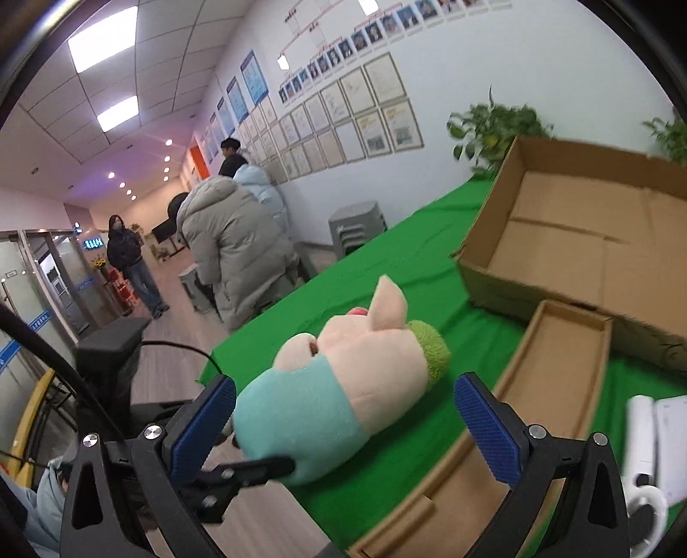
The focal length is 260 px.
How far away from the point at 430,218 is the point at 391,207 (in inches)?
46.25

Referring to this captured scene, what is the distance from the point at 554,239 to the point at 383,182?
59.17 inches

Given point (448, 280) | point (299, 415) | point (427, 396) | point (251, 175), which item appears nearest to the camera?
point (299, 415)

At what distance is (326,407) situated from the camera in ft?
0.51

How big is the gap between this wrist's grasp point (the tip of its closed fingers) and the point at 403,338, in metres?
0.07

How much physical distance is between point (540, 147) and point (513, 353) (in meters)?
0.36

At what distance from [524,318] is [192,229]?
1329 millimetres

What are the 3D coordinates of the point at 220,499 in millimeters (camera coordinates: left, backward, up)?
(72, -103, -117)

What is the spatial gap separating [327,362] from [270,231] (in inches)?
50.14

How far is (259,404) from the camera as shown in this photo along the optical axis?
15.7cm

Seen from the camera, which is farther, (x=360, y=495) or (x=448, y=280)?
(x=448, y=280)

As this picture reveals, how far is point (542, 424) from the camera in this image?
0.403ft

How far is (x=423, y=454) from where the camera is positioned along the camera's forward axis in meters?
0.17

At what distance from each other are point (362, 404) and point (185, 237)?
1319 mm

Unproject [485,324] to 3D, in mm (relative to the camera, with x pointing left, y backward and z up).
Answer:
(-158, -261, -32)

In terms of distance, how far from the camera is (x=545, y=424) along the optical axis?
122mm

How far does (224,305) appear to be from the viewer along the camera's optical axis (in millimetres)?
1343

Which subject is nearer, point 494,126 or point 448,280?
point 448,280

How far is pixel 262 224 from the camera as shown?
1.28 metres

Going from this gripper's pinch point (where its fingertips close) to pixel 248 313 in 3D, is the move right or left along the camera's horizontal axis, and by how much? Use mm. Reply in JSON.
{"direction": "left", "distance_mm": 501}

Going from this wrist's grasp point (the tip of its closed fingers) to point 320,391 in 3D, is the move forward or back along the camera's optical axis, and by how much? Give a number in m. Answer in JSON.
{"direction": "forward", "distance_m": 0.031}

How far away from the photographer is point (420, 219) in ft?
2.00

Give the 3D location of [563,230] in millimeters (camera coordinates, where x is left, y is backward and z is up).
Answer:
(-308, -262, 93)

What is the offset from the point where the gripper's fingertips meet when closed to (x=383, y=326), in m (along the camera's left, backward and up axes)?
(-0.028, -0.068, 0.014)

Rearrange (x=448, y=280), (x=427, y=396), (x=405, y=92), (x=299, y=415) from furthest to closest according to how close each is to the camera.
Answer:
(x=405, y=92) → (x=448, y=280) → (x=427, y=396) → (x=299, y=415)

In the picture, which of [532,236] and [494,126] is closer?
[532,236]

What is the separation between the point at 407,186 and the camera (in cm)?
147.6
